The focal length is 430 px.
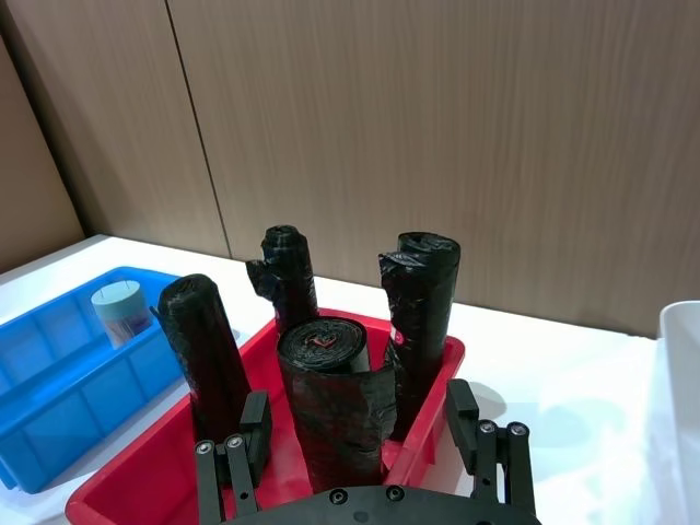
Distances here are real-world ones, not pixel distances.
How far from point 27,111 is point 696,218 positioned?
100.7 centimetres

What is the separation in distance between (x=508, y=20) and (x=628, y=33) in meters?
0.10

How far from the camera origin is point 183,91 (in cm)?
60.9

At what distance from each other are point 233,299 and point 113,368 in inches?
9.01

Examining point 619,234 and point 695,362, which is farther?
point 619,234

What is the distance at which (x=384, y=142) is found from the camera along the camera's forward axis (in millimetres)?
488

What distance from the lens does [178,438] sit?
31.0 cm

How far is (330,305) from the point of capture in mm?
562

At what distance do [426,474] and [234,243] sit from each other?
0.49 meters

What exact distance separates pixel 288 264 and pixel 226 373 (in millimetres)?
100

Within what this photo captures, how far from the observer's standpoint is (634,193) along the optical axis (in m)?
0.38

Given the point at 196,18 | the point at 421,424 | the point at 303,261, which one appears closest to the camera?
the point at 421,424

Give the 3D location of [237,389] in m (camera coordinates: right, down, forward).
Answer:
(-0.077, 0.088, 0.300)

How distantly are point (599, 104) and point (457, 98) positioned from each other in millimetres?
126

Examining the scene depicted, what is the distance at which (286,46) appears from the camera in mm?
498

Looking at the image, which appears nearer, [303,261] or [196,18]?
[303,261]

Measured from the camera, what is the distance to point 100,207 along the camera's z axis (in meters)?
0.86

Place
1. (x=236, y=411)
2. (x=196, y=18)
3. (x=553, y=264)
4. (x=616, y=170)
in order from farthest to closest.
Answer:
(x=196, y=18) → (x=553, y=264) → (x=616, y=170) → (x=236, y=411)

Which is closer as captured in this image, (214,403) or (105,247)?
(214,403)

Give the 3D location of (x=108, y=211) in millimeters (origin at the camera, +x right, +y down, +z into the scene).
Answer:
(-476, -103, 852)

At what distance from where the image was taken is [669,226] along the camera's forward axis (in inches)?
15.00

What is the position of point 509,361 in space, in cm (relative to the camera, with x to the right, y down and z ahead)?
(16.1, 9.8, 43.0)

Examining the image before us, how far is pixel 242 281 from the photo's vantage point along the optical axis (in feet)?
2.12
